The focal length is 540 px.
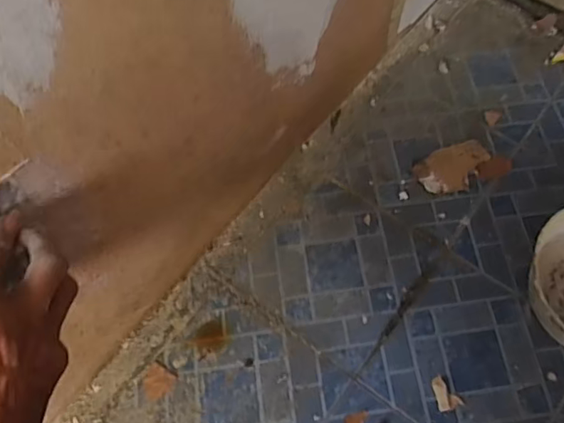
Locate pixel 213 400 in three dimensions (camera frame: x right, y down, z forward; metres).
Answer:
(-0.076, 0.211, 0.597)

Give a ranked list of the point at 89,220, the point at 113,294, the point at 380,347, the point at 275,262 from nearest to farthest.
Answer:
1. the point at 89,220
2. the point at 113,294
3. the point at 380,347
4. the point at 275,262

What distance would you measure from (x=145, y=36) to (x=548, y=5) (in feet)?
2.386

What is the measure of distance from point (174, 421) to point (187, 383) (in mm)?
42

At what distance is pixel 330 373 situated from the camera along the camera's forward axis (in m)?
0.602

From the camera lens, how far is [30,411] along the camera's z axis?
0.339m

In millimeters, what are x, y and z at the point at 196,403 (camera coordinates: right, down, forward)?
(-95, 214, 598)

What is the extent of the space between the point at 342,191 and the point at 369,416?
11.37 inches

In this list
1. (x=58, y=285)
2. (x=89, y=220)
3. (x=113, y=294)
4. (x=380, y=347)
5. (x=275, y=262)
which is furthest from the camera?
(x=275, y=262)

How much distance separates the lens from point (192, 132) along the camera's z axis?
51.7cm

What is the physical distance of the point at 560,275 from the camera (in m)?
0.637

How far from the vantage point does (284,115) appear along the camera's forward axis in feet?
2.174

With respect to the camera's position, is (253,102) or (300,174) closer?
(253,102)

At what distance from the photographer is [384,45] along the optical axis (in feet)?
2.661

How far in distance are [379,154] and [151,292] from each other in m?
0.352

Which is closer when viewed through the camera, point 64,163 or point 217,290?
point 64,163

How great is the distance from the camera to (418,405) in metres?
0.580

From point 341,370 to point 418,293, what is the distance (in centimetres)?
13.4

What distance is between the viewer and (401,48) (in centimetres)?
83.2

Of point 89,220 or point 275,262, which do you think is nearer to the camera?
point 89,220

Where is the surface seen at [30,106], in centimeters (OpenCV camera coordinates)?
(-16.1, -6.7, 36.0)

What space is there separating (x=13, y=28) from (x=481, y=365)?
55.7 centimetres

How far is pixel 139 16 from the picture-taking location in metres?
0.395
